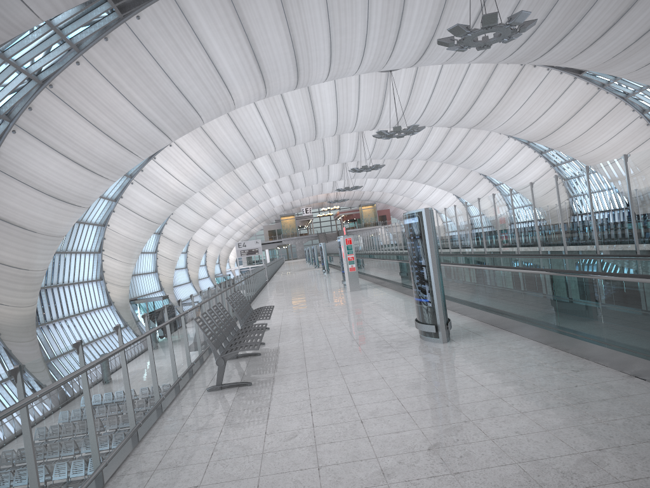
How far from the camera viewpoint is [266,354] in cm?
881

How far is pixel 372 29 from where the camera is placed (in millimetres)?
28826

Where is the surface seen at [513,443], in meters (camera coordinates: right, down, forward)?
(1.30, 1.38, 3.89)

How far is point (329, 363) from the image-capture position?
7.47 metres

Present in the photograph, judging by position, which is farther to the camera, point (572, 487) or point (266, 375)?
point (266, 375)

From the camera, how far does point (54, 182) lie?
92.7 feet

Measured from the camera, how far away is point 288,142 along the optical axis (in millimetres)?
49878

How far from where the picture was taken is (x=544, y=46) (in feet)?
107

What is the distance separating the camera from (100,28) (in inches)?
917

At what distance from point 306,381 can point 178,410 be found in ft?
4.83

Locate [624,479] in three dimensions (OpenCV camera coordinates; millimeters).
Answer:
(1682, 1322, 3164)

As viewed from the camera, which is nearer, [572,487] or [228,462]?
[572,487]

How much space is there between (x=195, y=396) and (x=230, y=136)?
4022 centimetres

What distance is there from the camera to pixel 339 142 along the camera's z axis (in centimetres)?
6375

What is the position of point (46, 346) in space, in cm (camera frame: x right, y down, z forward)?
(-1671, 615, 3378)

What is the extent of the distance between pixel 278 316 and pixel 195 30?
1700 cm

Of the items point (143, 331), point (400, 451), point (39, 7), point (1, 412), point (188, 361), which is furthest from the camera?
point (39, 7)

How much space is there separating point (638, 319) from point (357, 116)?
44360mm

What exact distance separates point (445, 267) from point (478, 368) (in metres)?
5.23

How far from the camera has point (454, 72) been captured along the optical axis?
144 feet

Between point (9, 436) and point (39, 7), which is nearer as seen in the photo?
point (9, 436)

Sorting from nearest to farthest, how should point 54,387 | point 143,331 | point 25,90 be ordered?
point 54,387
point 143,331
point 25,90

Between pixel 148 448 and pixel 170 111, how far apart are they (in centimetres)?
2669
